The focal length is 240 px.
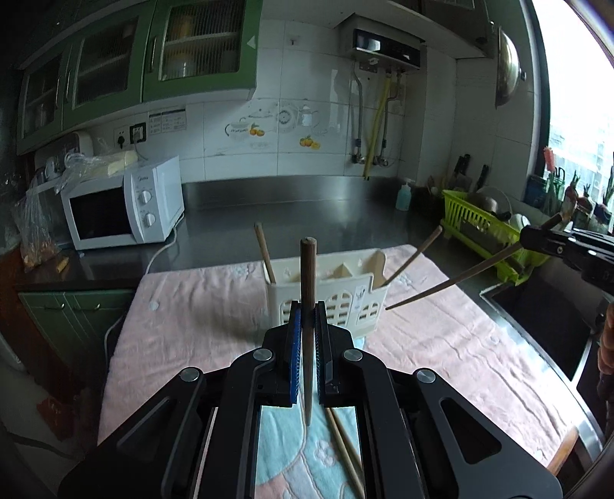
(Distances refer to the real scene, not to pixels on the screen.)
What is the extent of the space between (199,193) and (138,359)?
0.82 metres

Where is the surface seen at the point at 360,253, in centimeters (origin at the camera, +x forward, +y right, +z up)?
(38.5, 8.5, -0.8)

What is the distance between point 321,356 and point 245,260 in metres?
0.57

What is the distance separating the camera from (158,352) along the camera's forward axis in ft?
1.05

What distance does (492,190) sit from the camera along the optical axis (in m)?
0.74

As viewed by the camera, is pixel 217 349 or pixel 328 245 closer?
pixel 217 349

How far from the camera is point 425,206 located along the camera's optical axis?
1.05 metres

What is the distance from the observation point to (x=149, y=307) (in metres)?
0.41

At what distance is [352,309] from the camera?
35.3cm

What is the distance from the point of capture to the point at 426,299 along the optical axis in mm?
492

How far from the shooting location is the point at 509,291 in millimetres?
539

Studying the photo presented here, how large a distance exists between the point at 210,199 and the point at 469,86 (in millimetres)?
1417

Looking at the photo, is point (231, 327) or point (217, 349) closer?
point (217, 349)

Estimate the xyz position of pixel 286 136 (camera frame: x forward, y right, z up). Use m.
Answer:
(0.977, -0.101, 0.499)

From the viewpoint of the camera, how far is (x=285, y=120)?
937 mm

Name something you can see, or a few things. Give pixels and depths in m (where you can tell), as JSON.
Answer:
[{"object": "pink towel-covered table", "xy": [192, 318], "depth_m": 0.406}, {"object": "white slotted plastic utensil holder", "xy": [326, 295]}, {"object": "white microwave oven", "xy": [123, 203], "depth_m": 0.567}, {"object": "green plastic dish rack", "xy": [484, 230], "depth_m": 0.641}]

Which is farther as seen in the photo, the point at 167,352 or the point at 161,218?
the point at 161,218

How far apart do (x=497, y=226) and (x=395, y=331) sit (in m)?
0.53
